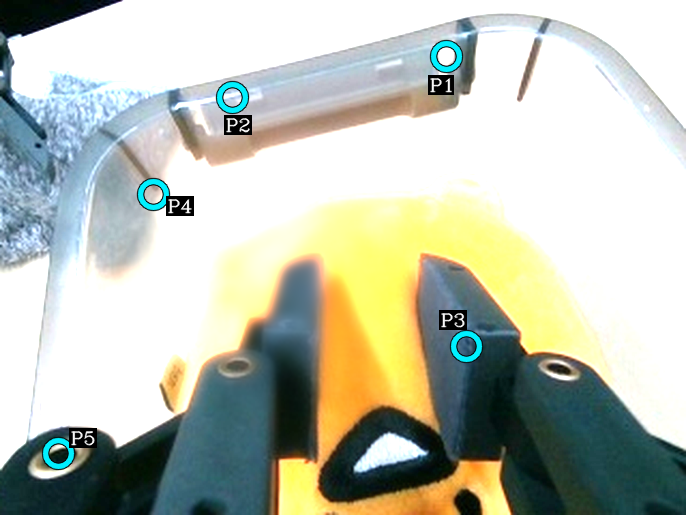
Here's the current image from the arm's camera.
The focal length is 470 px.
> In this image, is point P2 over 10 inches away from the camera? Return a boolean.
false
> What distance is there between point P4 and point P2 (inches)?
about 1.6 inches
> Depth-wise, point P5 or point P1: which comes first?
point P5
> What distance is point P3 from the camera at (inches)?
about 2.9 inches
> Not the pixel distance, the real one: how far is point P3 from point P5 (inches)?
about 2.3 inches
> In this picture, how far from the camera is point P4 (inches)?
about 6.0 inches
